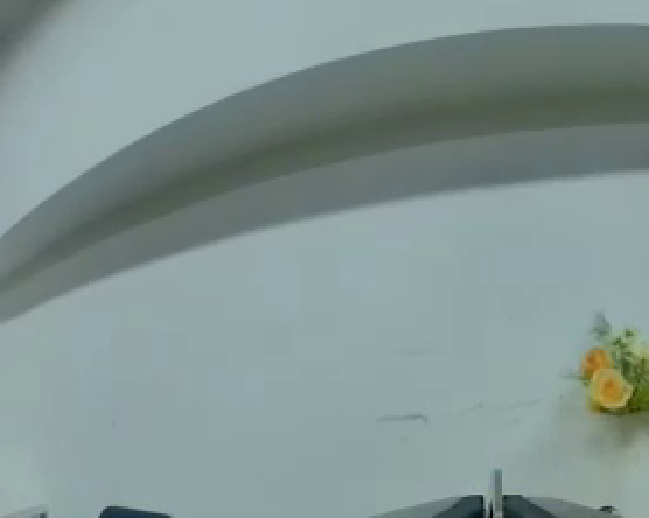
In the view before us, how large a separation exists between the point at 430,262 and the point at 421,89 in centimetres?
28.0

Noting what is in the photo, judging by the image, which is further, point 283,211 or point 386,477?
point 283,211

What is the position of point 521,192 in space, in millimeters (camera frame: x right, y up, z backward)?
(293, 116, -493)

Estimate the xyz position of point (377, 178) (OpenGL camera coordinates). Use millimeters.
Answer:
(83, 137, -612)

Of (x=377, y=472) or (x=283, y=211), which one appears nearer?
(x=377, y=472)

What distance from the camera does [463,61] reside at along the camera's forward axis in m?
0.479

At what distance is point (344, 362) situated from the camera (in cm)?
55.6

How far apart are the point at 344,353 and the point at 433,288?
0.572 ft

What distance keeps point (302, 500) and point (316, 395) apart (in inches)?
7.27

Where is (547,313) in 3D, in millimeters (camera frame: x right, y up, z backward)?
(310, -72, -428)

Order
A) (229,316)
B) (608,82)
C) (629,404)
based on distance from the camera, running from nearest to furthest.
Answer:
(629,404), (608,82), (229,316)

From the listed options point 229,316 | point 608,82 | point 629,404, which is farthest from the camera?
point 229,316

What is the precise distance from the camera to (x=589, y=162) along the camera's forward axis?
455mm

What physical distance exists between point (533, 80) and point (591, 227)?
261mm

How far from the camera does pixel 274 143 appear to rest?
70.2cm

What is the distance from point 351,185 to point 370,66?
19.5 centimetres

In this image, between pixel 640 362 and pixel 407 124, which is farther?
pixel 407 124

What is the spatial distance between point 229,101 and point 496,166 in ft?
1.421

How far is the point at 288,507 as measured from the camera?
0.547 metres

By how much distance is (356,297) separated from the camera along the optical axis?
57.3cm

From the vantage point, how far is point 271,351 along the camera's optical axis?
2.042 feet

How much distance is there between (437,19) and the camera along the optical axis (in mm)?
451

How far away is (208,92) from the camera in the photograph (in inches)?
23.86
